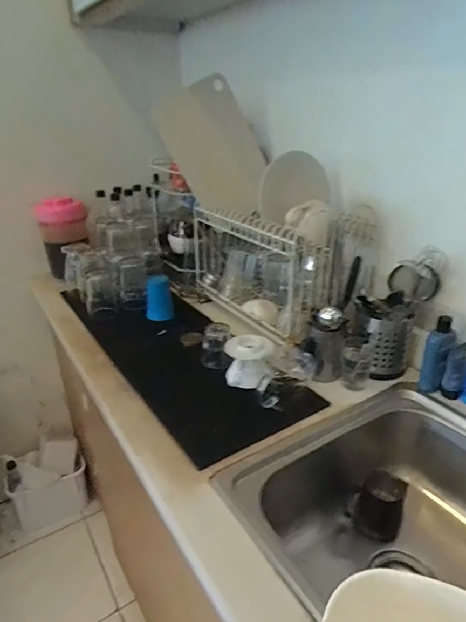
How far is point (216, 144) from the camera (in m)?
1.128
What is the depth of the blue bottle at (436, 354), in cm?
84.6
